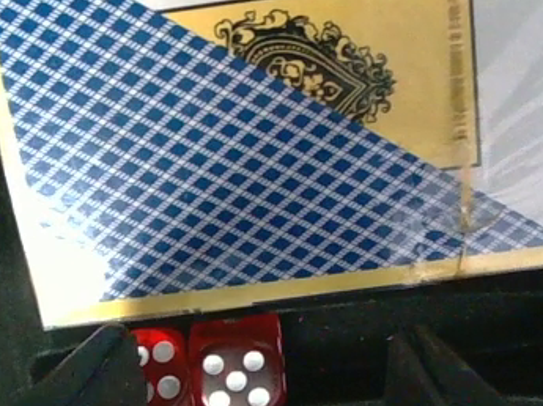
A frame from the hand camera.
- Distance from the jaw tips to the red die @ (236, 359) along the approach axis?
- Around 0.007 meters forward.
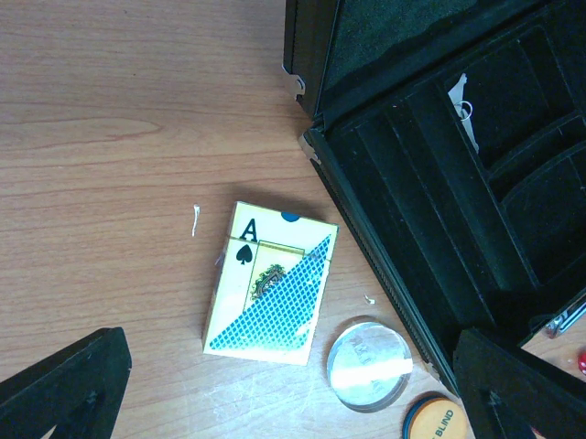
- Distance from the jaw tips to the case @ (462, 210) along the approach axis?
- Around 0.162 meters forward.
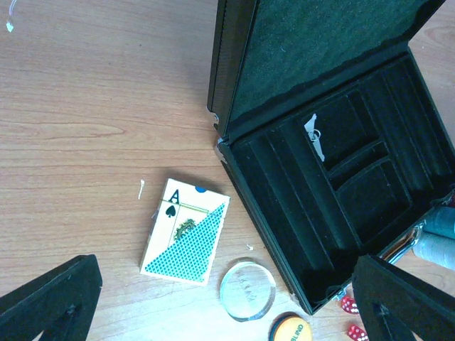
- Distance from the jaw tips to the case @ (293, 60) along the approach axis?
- Around 0.190 meters forward.
